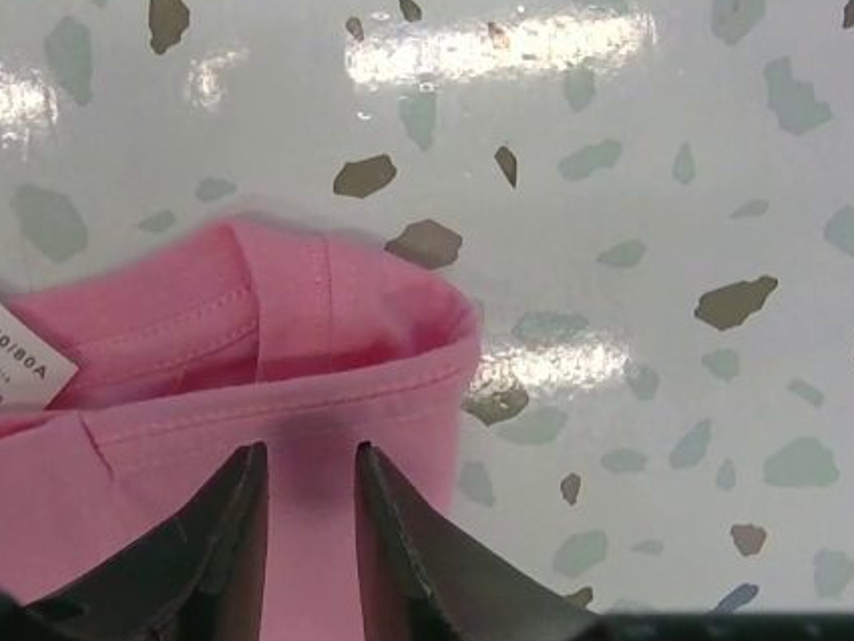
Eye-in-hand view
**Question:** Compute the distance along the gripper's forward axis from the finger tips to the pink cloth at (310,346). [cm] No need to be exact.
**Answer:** 3

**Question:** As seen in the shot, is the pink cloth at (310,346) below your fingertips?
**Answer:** no

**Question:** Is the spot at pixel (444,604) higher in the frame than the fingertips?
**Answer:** no

